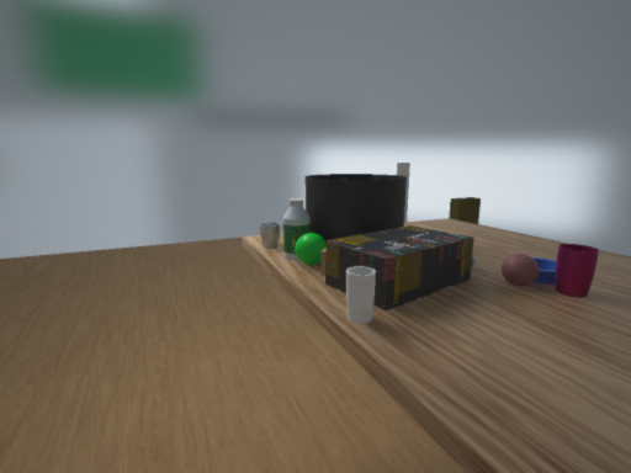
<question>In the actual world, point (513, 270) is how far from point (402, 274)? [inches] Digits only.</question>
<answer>8.7</answer>
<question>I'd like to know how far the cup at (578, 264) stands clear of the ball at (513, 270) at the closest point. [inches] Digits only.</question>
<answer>1.0</answer>
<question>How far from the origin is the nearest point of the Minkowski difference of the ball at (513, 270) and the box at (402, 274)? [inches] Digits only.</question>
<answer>1.9</answer>
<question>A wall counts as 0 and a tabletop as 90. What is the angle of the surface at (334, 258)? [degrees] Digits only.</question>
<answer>0</answer>
